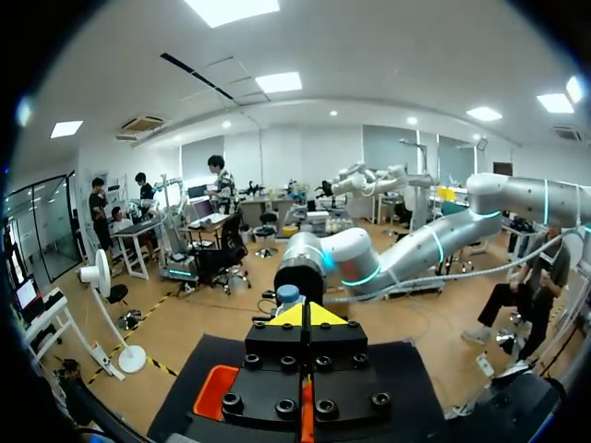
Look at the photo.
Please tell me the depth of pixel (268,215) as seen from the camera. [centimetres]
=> I'd estimate 320.6 centimetres.
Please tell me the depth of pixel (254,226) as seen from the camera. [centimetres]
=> I'd estimate 388.0 centimetres.
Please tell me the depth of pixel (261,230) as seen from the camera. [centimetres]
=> I'd estimate 321.3 centimetres.
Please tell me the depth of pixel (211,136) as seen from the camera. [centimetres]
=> I'd estimate 449.2 centimetres.
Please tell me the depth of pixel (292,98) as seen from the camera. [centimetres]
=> I'd estimate 290.5 centimetres.
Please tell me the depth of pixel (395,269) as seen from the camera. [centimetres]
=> I'd estimate 40.3 centimetres.
